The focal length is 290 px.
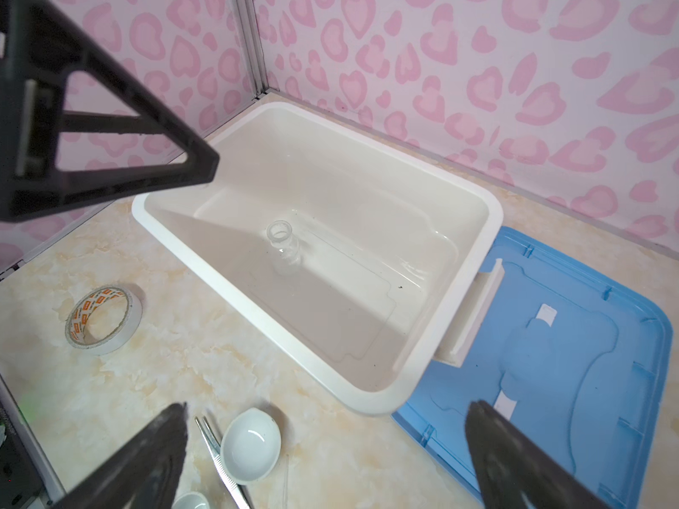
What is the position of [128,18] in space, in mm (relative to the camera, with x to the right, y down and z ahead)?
(-383, -401, 498)

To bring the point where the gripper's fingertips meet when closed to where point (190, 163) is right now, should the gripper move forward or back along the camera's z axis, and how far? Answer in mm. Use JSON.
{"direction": "forward", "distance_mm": 37}

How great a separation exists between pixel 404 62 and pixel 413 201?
334 millimetres

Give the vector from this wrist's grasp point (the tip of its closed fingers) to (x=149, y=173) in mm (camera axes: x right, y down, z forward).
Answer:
(-76, -83, 24)

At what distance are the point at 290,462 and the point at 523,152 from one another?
0.576 meters

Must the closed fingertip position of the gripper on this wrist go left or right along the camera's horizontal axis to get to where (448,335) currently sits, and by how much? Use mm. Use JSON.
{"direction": "right", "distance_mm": 88}

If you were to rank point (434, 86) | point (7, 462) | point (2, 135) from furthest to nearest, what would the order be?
point (434, 86) > point (7, 462) > point (2, 135)

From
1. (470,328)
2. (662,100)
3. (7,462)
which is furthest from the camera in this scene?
(662,100)

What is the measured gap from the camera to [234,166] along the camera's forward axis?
0.374m

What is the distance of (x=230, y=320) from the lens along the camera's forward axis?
40.2 cm

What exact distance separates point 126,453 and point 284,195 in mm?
434

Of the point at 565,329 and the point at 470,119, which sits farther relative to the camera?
the point at 470,119

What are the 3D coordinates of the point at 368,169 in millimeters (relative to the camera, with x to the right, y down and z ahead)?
(36, -99, 360)

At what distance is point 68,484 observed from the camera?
0.990 ft

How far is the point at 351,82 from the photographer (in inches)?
24.69

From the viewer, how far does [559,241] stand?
475mm

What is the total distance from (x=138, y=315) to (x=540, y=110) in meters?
0.680

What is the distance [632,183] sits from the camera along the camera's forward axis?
18.08 inches

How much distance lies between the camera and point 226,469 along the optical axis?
11.60 inches

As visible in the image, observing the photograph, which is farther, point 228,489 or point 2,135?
point 228,489

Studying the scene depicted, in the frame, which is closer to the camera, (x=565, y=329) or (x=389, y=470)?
(x=389, y=470)

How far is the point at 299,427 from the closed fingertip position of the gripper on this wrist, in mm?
282

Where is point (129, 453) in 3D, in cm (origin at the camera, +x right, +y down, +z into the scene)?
(-5.3, 4.6, 6.8)

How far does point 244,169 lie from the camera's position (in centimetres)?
39.1

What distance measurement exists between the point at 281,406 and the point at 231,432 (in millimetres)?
61

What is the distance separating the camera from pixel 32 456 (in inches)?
12.34

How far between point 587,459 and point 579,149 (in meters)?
0.406
